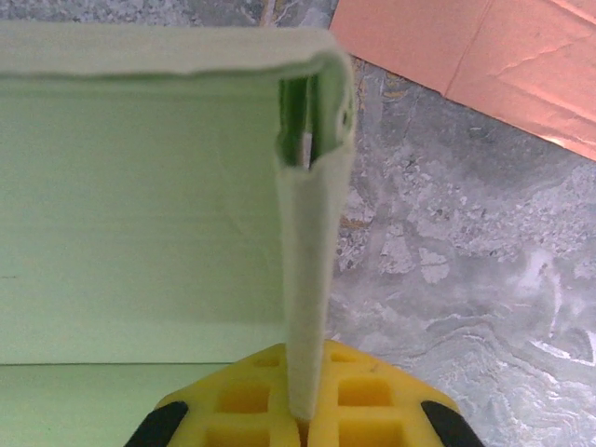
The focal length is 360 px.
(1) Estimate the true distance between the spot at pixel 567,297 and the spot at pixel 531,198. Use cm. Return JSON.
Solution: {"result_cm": 5.2}
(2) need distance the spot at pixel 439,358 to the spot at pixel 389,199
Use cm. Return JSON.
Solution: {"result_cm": 7.5}
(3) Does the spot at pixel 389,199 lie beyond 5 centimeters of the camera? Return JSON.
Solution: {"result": true}
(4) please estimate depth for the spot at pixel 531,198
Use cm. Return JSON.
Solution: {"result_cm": 14.1}
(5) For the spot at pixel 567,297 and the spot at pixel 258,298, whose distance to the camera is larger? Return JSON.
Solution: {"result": "spot at pixel 567,297"}
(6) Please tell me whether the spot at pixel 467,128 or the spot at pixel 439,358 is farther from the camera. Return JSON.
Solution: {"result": "spot at pixel 439,358"}
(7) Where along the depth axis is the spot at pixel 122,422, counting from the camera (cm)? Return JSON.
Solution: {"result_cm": 11.7}
